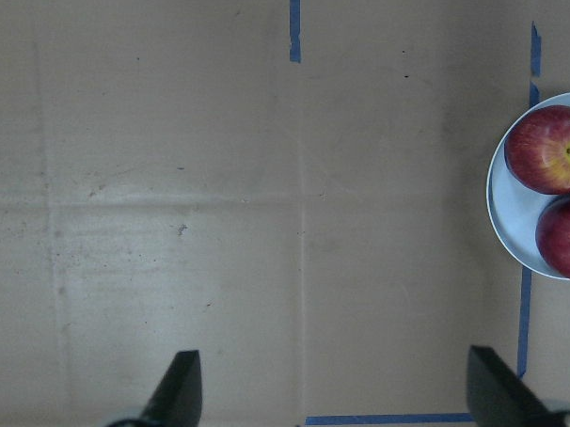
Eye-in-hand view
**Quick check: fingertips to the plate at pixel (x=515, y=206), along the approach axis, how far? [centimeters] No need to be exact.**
about 28 cm

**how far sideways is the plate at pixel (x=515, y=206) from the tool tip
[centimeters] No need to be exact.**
20 cm to the right

